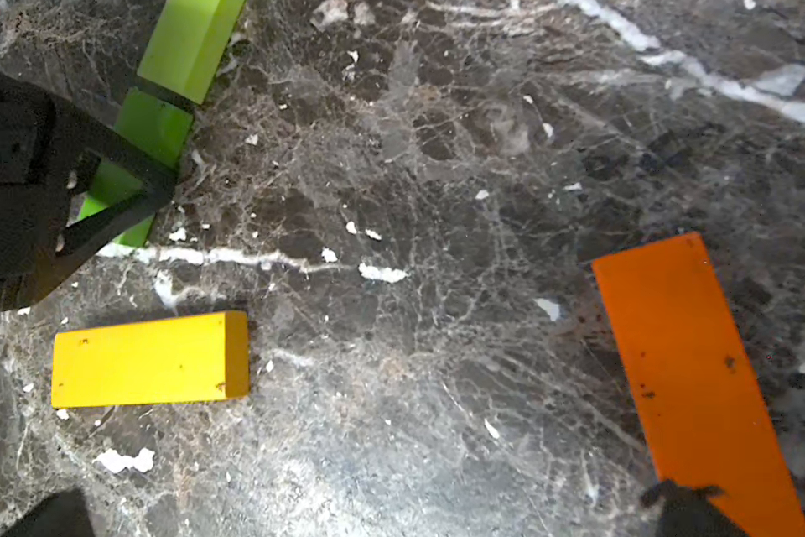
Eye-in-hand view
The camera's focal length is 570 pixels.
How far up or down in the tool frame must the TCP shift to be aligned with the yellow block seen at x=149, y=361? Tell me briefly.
Go 0.064 m down.

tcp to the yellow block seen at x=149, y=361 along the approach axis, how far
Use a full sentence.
The along-axis distance from the fingertips to the yellow block seen at x=149, y=361 works out to 0.107 m.

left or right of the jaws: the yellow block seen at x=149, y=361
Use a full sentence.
Compared with the jaws, the yellow block seen at x=149, y=361 is off to the left.

